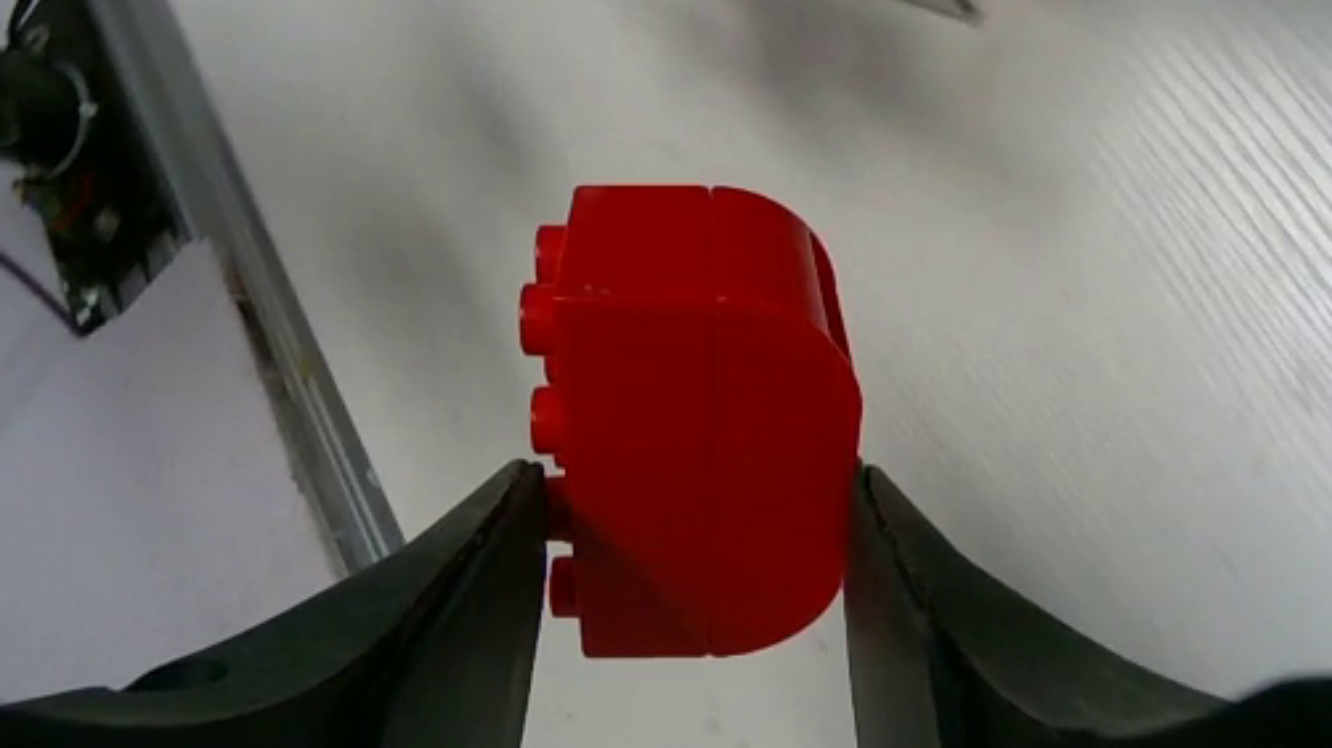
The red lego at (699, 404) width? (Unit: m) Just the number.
0.042
